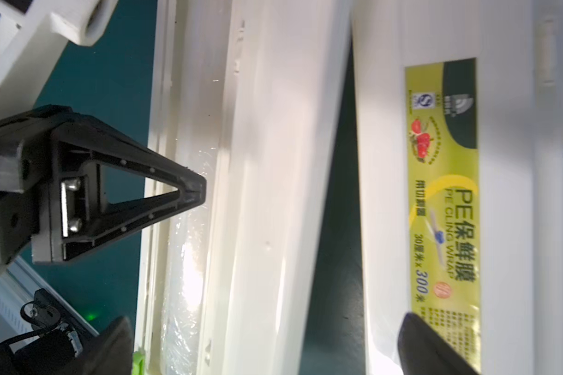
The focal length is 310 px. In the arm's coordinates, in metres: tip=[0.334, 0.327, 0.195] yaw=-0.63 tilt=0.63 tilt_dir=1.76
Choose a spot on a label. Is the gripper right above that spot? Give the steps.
Label: at (440, 85)
Spot straight below the gripper: (335, 254)
Gap right in the image ≈ 0.050 m
Gap up in the image ≈ 0.085 m
Image right, in the arm's axes = (cos(yaw), sin(yaw)) = (cos(-0.63), sin(-0.63)) = (0.808, -0.589)
Image up, in the arm's axes = (-sin(yaw), cos(yaw)) = (0.589, 0.808)
Move = gap right · image right + gap up · image up = 0.050 · (0.808, -0.589) + 0.085 · (0.589, 0.808) = (0.090, 0.039) m
Goal = tip + move = (0.334, 0.327) + (0.090, 0.039) = (0.424, 0.366) m
Distance to move = √(0.090² + 0.039²) = 0.098 m
Lined up (within 0.02 m)? 0.098 ≥ 0.02, so no
